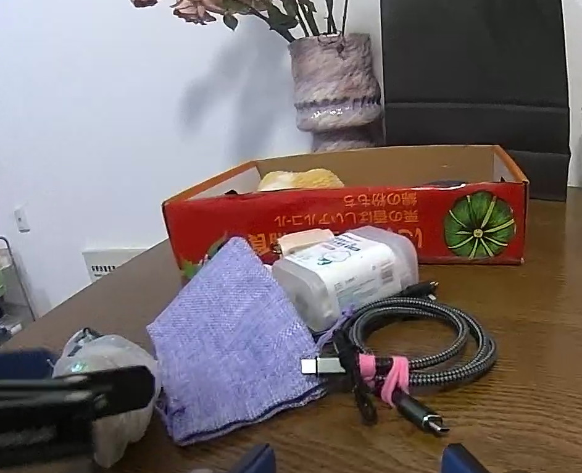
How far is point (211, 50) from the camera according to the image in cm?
86.6

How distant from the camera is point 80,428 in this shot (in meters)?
0.131

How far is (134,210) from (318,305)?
3.114ft

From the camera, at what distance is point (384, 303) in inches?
11.19

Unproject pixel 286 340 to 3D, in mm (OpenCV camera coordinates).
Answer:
(-3, 57, 250)

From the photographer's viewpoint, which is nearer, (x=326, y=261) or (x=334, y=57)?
(x=326, y=261)

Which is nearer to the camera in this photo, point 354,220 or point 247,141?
point 354,220

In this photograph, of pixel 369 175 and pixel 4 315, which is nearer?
pixel 369 175

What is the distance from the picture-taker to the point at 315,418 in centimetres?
21.2

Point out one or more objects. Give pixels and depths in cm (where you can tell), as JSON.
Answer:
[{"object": "red cardboard box", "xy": [345, 222], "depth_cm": 37.4}, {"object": "coiled cable", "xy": [421, 351]}, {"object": "purple cloth pouch", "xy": [229, 344], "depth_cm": 27.0}, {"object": "black paper bag", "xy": [476, 73], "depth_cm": 54.1}]

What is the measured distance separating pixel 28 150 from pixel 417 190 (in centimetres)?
137.7

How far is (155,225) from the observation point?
3.618ft

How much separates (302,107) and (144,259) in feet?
1.048

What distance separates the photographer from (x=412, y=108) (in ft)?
1.966

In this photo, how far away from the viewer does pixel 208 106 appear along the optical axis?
0.914m

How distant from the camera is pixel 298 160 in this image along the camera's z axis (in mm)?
612

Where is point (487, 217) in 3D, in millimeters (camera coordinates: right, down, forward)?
(150, -19, 334)

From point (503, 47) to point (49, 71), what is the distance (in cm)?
116.9
